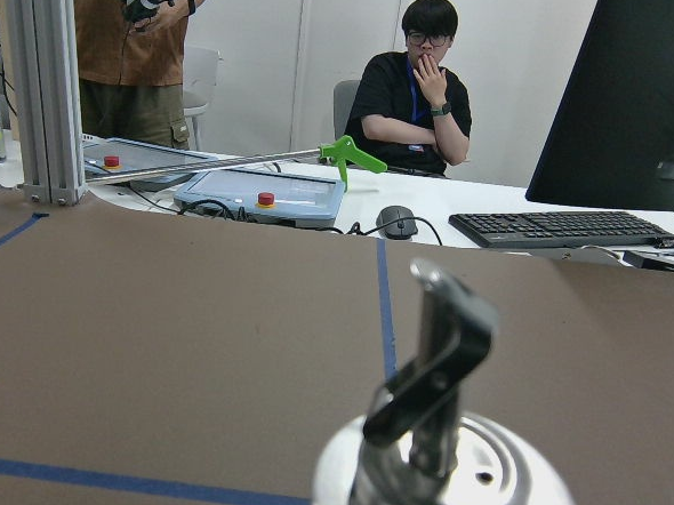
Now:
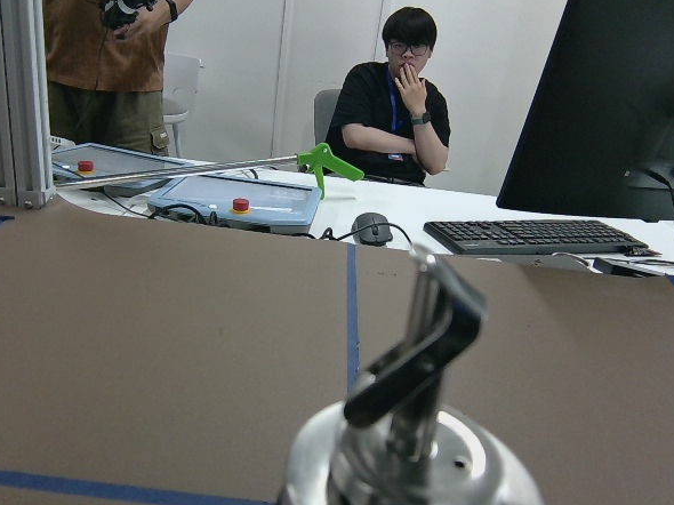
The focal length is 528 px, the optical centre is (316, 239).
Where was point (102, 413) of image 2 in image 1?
[147, 410]
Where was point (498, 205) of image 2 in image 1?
[527, 197]
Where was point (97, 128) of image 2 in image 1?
[119, 122]
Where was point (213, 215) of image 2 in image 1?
[241, 210]
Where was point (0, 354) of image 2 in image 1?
[45, 352]
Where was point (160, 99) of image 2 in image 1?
[180, 93]
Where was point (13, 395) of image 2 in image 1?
[60, 392]
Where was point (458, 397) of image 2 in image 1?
[497, 394]
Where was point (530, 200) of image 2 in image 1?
[559, 192]
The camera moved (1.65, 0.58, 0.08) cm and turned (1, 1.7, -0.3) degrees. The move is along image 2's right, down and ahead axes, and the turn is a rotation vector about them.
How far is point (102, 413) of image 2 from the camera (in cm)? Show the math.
In image 1: (147, 410)
Lens distortion: small
With the camera's turn undone = (147, 410) rotated by (-1, -1.7, 0.3) degrees = (128, 421)
Shift in x = 128 - 102 = 26 px
Pixels from centre = 128 - 316 = -188 px
Depth = (focal length * move right - pixels from centre * move ahead) / shift = (528 * 1.65 - (-188) * 0.08) / 26 = (871.2 - (-15.04)) / 26 = 886.24 / 26 = 34.1 cm
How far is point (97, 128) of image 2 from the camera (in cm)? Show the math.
In image 1: (119, 122)
Lens distortion: small
With the camera's turn undone = (119, 122) rotated by (-1, -1.7, 0.3) degrees = (102, 129)
Shift in x = 102 - 97 = 5 px, too small to triangulate
Depth ~ 160.3 cm
